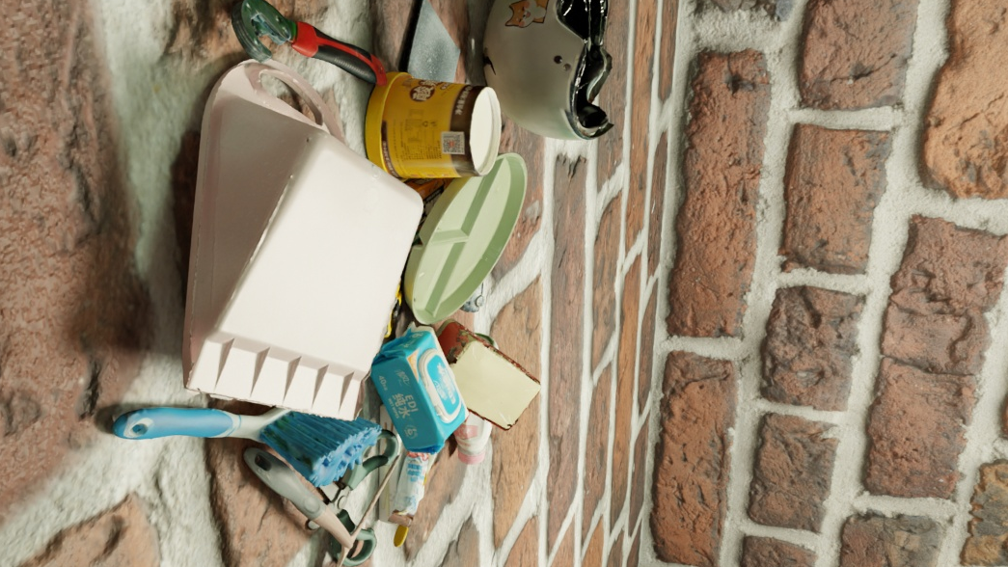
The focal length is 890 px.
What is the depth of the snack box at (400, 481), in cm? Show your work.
Opposite edges: (409, 452), (380, 520)
Physical span parallel to the image plane ≈ 9.2 cm
Span in the image = sqrt((409 - 380)^2 + (520 - 452)^2) = 74 px
Distance = focal length * physical span / span in the image = 890 * 9.2 / 74 = 110.6 cm
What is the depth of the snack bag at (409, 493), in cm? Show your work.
Opposite edges: (421, 452), (397, 524)
Physical span parallel to the image plane ≈ 9.1 cm
Span in the image = sqrt((421 - 397)^2 + (524 - 452)^2) = 76 px
Distance = focal length * physical span / span in the image = 890 * 9.1 / 76 = 106.6 cm
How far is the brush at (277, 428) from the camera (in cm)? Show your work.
Opposite edges: (113, 428), (363, 455)
Physical span parallel to the image plane ≈ 21.6 cm
Span in the image = sqrt((363 - 113)^2 + (455 - 428)^2) = 251 px
Distance = focal length * physical span / span in the image = 890 * 21.6 / 251 = 76.6 cm
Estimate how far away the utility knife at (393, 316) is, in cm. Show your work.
Opposite edges: (402, 276), (383, 346)
Physical span parallel to the image plane ≈ 7.8 cm
Span in the image = sqrt((402 - 383)^2 + (346 - 276)^2) = 73 px
Distance = focal length * physical span / span in the image = 890 * 7.8 / 73 = 95.1 cm
